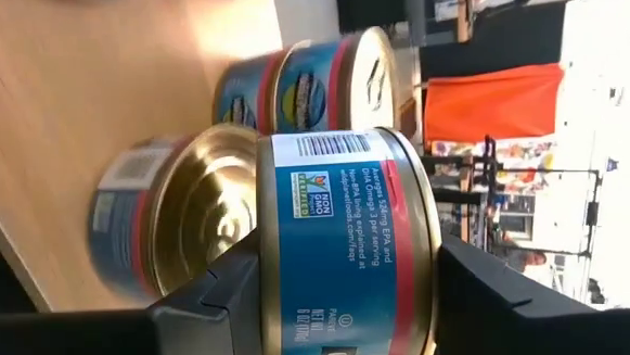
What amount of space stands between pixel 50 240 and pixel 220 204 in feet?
0.194

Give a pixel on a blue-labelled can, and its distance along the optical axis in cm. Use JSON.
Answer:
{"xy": [348, 249], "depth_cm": 8.1}

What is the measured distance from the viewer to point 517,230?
13.499ft

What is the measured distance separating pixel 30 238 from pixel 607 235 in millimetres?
4844

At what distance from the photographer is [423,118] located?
14.793 ft

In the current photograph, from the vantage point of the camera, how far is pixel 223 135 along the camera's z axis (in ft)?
0.449

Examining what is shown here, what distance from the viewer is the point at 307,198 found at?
0.279 ft

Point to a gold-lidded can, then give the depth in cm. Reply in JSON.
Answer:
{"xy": [196, 205], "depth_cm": 12.9}

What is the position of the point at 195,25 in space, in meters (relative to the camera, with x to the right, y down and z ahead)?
(-0.062, -0.079, 0.182)

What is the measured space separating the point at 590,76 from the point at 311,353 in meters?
4.611

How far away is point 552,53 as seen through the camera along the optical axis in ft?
11.855

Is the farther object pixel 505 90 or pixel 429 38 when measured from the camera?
pixel 505 90

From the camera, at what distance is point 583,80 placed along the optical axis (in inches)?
141.69

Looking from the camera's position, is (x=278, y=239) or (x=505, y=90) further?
(x=505, y=90)

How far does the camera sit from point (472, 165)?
12.183ft

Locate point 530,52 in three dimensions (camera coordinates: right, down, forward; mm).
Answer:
(2261, -1308, 3659)

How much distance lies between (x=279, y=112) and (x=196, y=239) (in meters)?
0.072

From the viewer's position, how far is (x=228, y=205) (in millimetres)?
140

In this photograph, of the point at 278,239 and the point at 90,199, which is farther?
the point at 90,199
